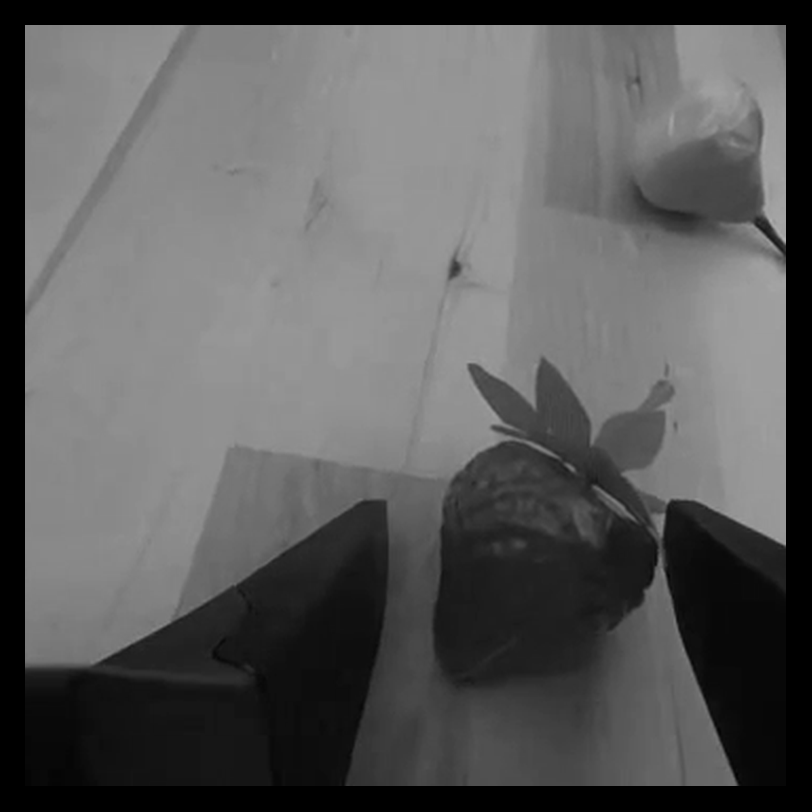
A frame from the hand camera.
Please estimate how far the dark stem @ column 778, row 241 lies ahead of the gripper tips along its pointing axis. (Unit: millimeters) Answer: 71 mm.
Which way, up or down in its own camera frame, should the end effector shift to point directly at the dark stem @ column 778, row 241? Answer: Up.
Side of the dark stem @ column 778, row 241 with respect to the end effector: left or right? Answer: Right.
